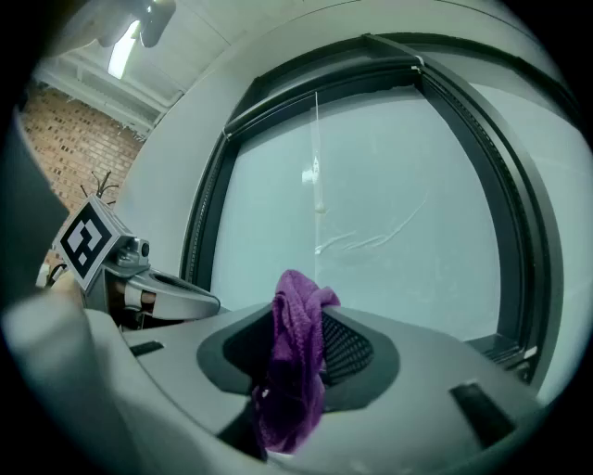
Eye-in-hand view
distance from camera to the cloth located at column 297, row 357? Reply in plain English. The cloth located at column 297, row 357 lies at roughly 7.9 centimetres from the camera.
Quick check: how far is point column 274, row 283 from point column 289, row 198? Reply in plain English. The Euclidean distance from point column 274, row 283 to point column 289, row 198 measures 22.1 centimetres.
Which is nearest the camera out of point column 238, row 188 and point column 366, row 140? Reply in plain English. In this photo, of point column 238, row 188 and point column 366, row 140, the one closer to the camera is point column 366, row 140.
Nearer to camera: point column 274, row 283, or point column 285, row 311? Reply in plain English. Between point column 274, row 283 and point column 285, row 311, the one more in the foreground is point column 285, row 311.
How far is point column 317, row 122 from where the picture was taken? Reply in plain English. The z-distance from the camera to point column 317, row 122 is 39.4 centimetres.
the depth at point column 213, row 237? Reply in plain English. The camera sees point column 213, row 237 at a depth of 47.9 centimetres.
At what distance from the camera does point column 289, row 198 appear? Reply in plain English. From the lens, point column 289, row 198 is about 36.8 centimetres away.
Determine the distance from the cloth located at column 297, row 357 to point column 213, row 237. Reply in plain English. Point column 213, row 237 lies at a distance from the cloth located at column 297, row 357 of about 51.4 centimetres.
